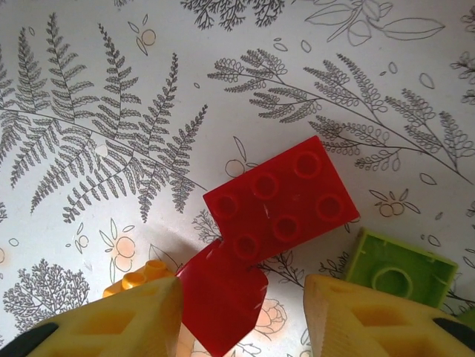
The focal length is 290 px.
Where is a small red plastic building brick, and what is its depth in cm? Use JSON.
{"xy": [292, 198], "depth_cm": 10.1}
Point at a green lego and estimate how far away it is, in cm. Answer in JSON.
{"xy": [390, 265], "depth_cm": 10.4}
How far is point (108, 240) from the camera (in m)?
0.143
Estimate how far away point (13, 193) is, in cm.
15.5
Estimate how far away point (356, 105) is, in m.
0.114
